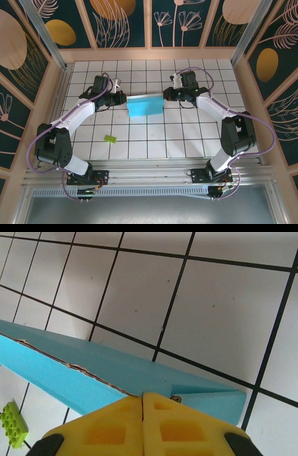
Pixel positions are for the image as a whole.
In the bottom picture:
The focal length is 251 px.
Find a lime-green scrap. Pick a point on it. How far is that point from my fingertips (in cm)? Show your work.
Where the fingertips would meet: at (142, 408), depth ≈ 9.3 cm
Lime-green scrap: at (13, 422), depth ≈ 37.0 cm
Forward = object depth − fingertip depth = 37.0 − 9.3 = 27.7 cm
Right of the fingertips ≈ -18.6 cm
Down from the fingertips ≈ 12.5 cm
Total distance = √(forward² + right² + down²) = √(27.7² + (-18.6)² + 12.5²) = 35.6 cm
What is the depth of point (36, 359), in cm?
14.4
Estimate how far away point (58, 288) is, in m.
0.383
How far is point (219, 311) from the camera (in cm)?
23.0
